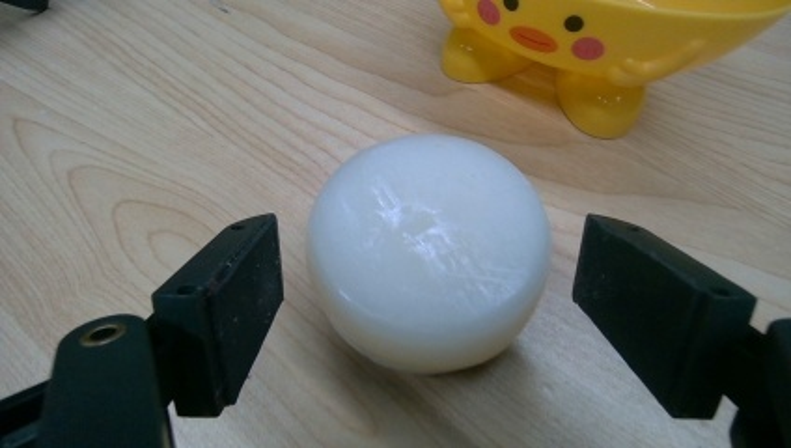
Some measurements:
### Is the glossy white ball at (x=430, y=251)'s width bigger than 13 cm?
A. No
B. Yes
A

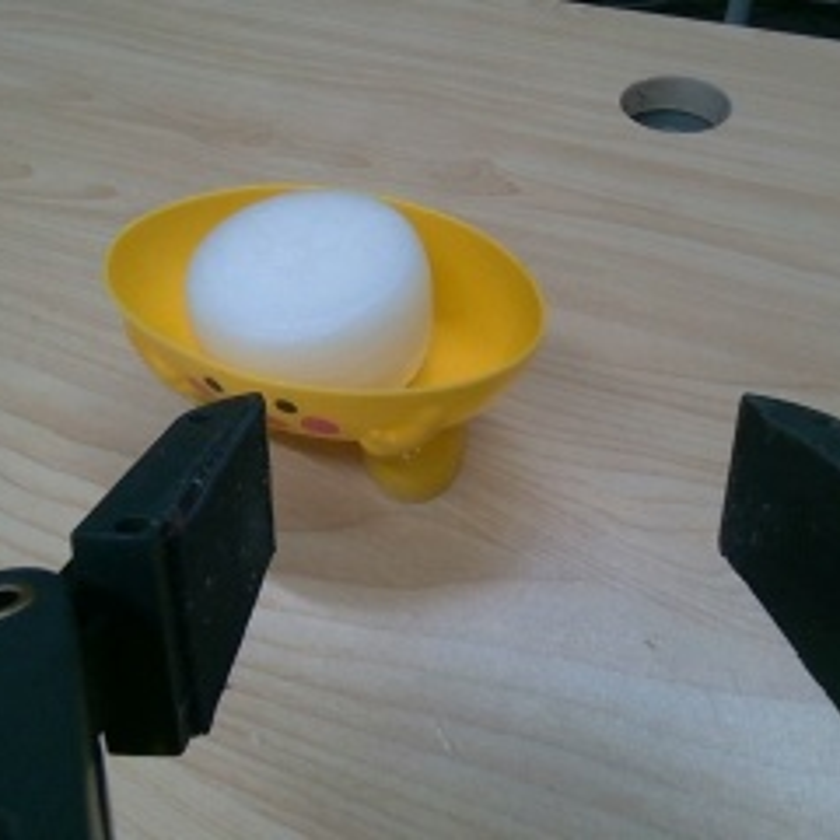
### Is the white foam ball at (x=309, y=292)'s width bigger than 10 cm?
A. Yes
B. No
B

